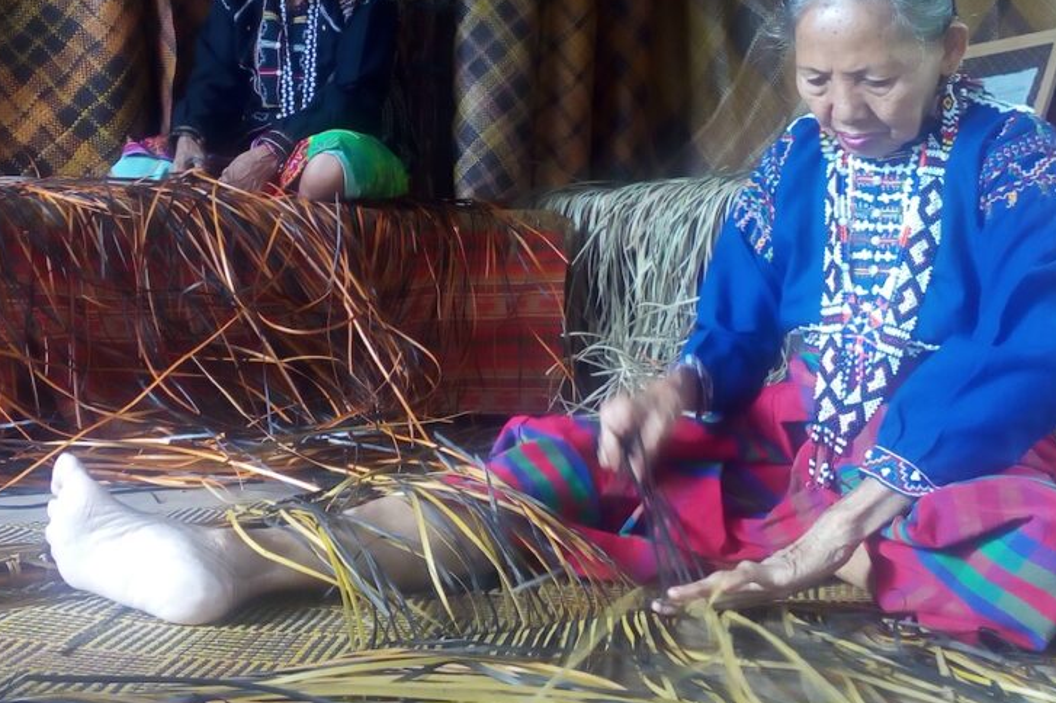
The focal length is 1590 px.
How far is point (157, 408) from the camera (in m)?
2.434
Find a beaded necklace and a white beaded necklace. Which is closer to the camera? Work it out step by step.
Beaded necklace: at (891, 305), depth: about 176.8 cm
White beaded necklace: at (310, 32), depth: about 301.4 cm
Depths: 176.8 < 301.4
Closer to the camera: beaded necklace
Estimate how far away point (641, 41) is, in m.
3.587
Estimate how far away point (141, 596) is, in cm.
165.3
